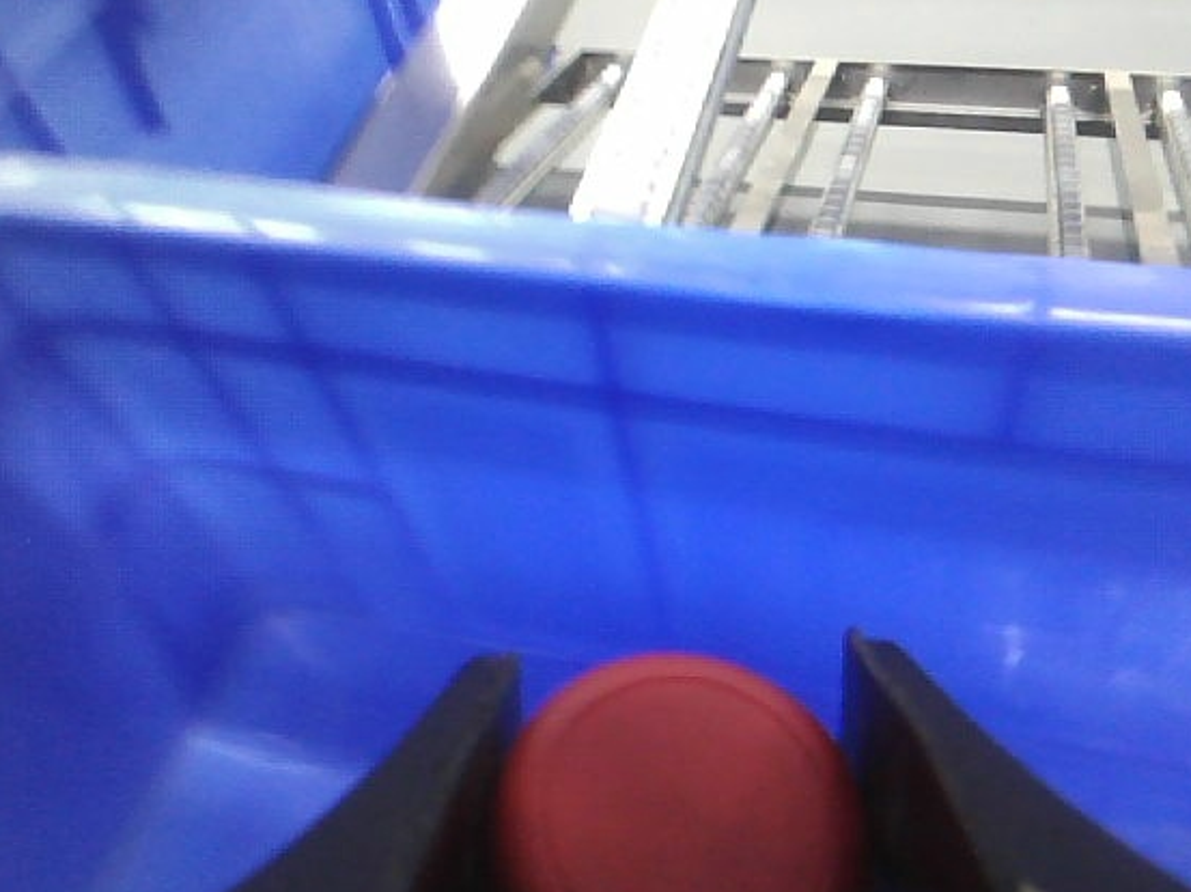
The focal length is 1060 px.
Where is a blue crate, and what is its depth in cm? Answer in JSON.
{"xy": [240, 59], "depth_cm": 38.1}
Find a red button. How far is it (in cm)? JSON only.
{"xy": [679, 817], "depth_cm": 10.0}
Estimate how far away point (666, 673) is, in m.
0.11
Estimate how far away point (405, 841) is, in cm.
7.8
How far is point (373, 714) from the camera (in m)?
0.30
